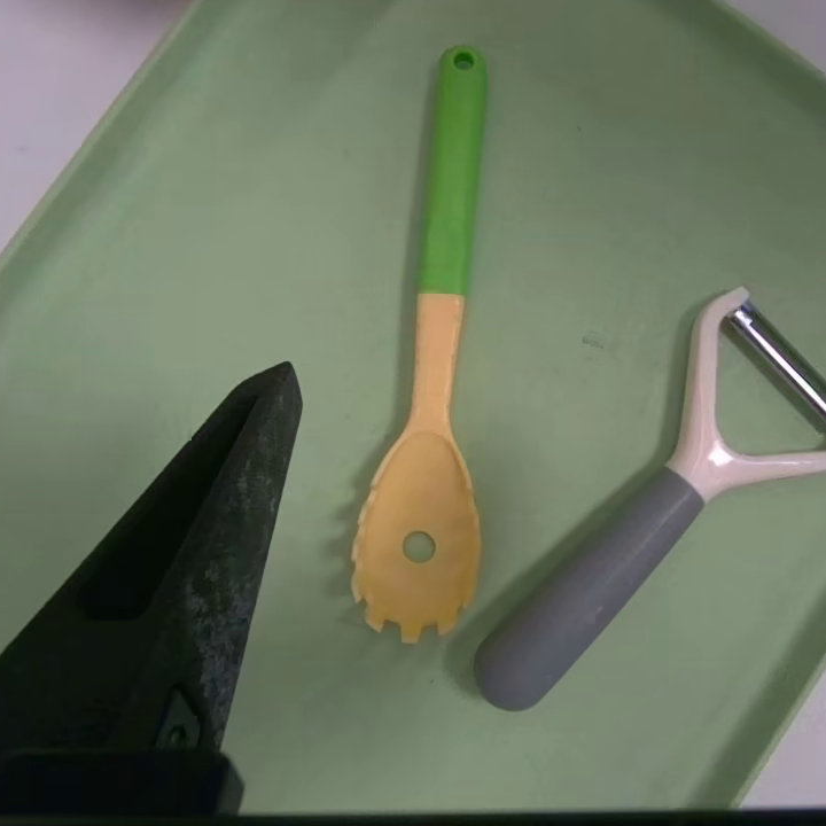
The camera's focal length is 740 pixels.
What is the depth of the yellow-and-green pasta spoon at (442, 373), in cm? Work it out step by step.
True size ≈ 17.1 cm
Opposite edges: (404, 641), (485, 74)
Apparent size = √((485 - 404)² + (641 - 74)²) = 573 px
Distance = focal length · true size / apparent size = 740 · 17.1 / 573 = 22.1 cm
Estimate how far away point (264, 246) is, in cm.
22.6
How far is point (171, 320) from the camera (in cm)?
22.4
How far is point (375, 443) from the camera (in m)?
0.227
